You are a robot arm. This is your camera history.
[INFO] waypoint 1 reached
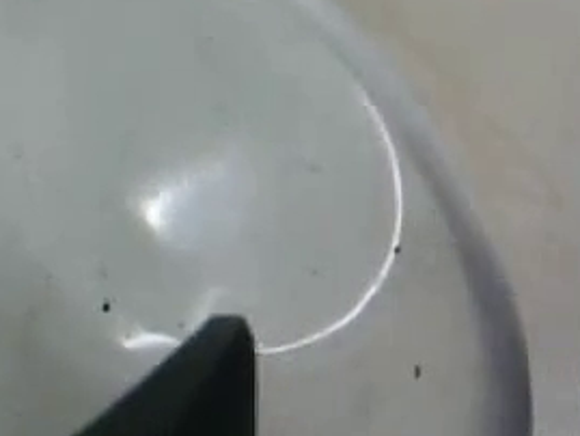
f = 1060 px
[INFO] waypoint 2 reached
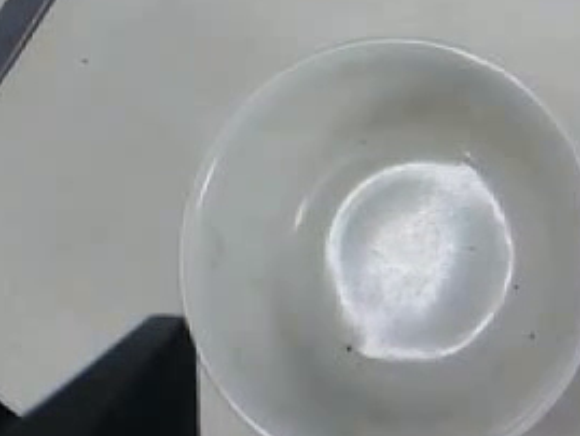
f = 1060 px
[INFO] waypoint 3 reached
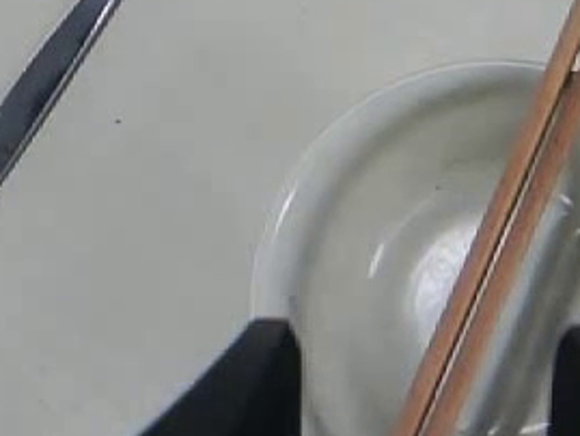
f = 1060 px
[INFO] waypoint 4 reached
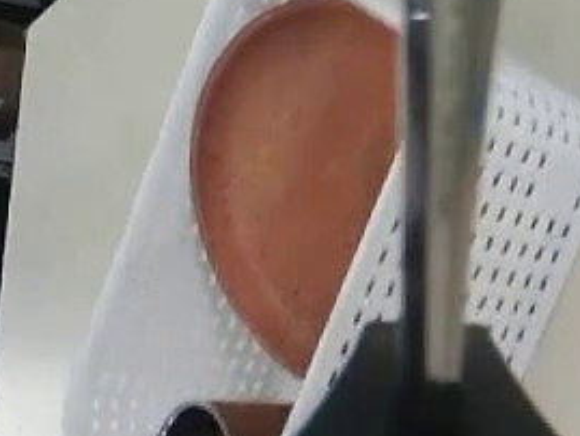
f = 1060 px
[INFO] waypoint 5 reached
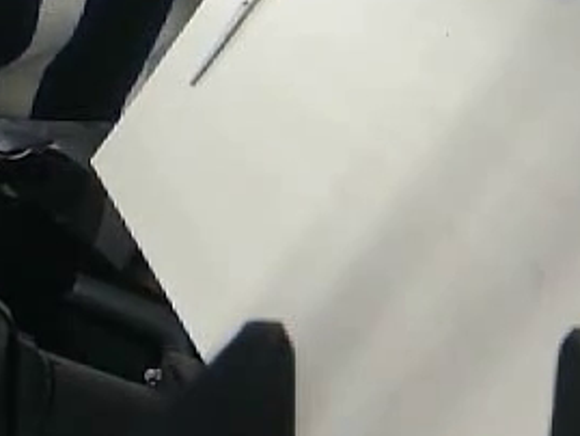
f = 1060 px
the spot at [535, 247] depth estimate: 19.4 in
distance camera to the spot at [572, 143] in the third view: 10.9 in
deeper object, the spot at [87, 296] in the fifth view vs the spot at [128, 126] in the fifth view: the spot at [87, 296] in the fifth view
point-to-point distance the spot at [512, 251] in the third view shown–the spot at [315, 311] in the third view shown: 2.5 in
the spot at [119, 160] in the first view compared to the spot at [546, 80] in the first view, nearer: the spot at [546, 80] in the first view
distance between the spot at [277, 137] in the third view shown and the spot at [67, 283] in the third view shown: 3.4 in
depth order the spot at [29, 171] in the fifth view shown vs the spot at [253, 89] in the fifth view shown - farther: the spot at [29, 171] in the fifth view shown
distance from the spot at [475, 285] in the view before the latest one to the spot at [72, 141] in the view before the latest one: 19.7 in
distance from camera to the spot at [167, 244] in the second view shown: 15.3 in
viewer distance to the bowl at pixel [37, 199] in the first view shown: 7.4 in
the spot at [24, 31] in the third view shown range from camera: 15.7 in
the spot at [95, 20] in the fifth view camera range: 48.0 in
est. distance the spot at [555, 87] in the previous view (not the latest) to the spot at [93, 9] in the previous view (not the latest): 19.4 in
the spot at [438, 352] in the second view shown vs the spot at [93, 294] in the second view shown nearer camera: the spot at [438, 352] in the second view shown
